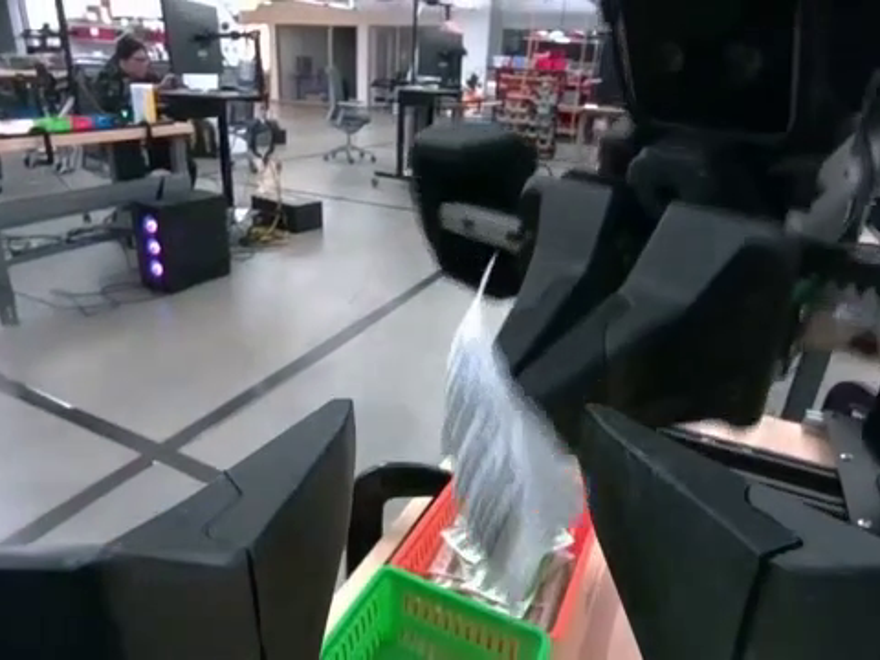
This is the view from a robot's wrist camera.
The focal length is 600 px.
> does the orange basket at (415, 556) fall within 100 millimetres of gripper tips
no
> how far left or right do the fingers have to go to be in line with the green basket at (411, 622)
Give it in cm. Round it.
left: 2 centimetres
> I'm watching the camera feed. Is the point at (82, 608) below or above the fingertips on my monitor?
below
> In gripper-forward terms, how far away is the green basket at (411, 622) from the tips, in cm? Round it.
19 centimetres
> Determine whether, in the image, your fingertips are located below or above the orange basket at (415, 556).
above
